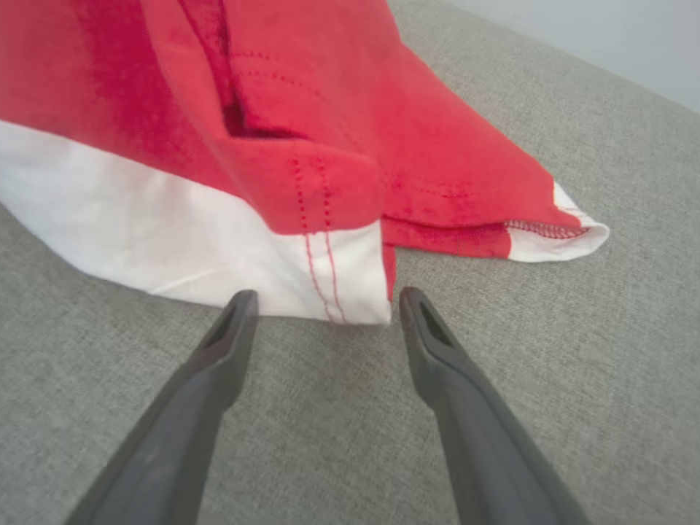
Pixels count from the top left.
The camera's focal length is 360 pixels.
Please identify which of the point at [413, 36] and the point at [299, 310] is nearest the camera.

The point at [299, 310]

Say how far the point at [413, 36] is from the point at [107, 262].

182mm

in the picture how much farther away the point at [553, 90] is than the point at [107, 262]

77mm

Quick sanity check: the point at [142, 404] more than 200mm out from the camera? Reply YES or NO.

NO

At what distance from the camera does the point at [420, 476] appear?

92mm

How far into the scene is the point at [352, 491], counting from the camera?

90mm

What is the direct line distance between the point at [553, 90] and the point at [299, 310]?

170mm

